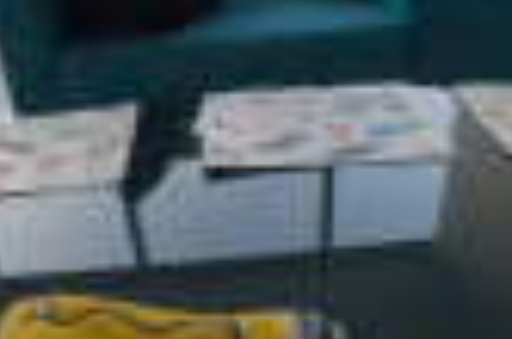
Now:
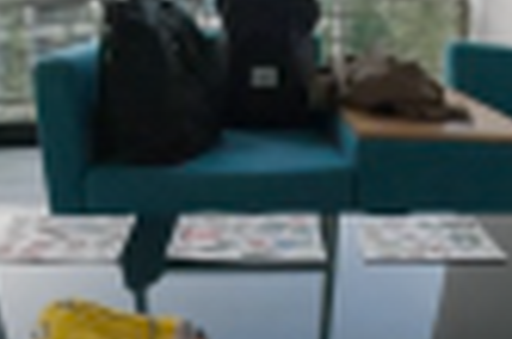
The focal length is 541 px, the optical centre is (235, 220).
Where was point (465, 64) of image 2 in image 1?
out of view
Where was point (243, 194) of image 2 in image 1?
[267, 65]
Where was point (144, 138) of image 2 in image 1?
[130, 4]
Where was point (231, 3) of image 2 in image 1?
out of view
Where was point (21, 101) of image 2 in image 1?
out of view
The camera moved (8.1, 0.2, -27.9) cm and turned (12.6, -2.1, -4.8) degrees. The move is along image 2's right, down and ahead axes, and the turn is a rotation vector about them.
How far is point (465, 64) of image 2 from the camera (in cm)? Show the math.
Same point in image 1: out of view, so can't triangulate
Estimated depth ~ 162.8 cm
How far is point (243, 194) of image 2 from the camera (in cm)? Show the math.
Same point in image 1: (267, 65)
Lens distortion: too large to triangulate
Estimated depth ~ 116.7 cm
